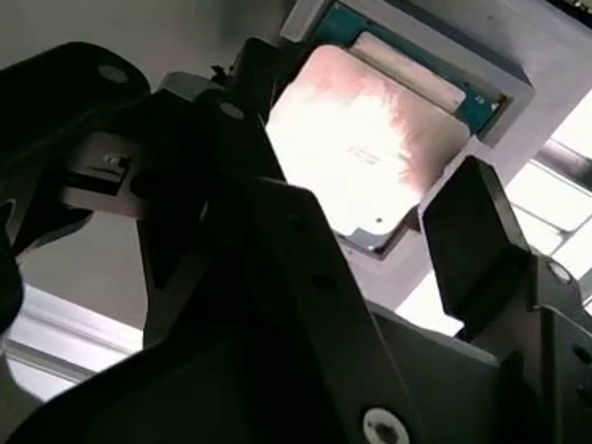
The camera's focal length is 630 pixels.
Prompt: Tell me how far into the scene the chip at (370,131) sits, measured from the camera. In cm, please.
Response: 14.4

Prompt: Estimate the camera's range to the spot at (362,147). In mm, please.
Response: 147

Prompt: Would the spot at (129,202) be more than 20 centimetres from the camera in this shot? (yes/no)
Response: no

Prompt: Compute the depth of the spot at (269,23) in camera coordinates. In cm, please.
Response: 14.6

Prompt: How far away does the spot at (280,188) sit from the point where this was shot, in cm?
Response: 9.4

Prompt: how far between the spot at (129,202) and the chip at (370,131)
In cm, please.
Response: 6.1

